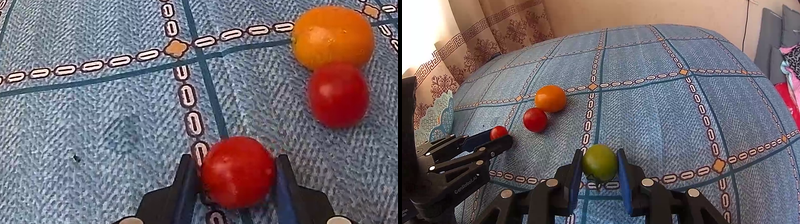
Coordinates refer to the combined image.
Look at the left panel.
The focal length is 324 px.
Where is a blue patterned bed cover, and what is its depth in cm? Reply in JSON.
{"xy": [78, 134], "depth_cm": 13.8}
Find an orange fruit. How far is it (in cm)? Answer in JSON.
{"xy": [333, 37], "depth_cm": 14.3}
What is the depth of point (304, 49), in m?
0.149
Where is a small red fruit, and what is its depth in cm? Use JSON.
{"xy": [237, 172], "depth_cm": 11.0}
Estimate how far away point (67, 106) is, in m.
0.147
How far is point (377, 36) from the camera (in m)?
0.181
